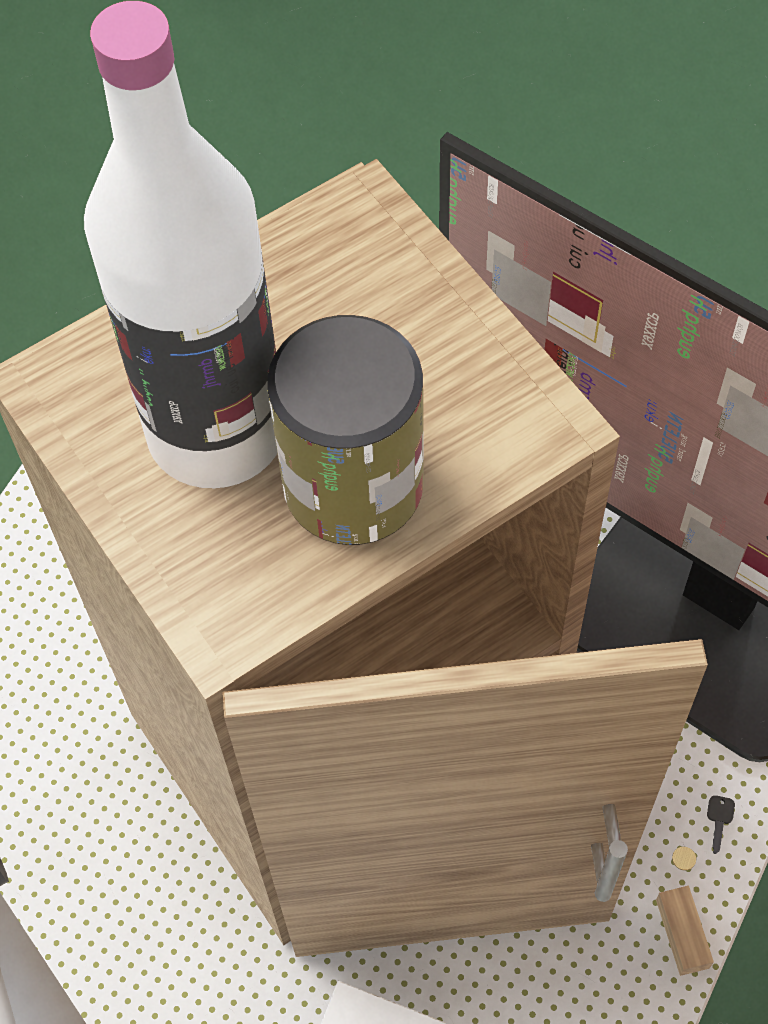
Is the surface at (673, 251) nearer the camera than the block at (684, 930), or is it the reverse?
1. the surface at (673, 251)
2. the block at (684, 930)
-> 2.
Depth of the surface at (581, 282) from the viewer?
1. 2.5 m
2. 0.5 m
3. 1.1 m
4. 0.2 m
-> 3.
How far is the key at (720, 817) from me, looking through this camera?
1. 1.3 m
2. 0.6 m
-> 1.
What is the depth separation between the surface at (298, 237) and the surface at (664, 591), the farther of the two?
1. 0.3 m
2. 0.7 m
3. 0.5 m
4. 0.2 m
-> 3.
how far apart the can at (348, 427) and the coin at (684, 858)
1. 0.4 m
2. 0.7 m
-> 2.
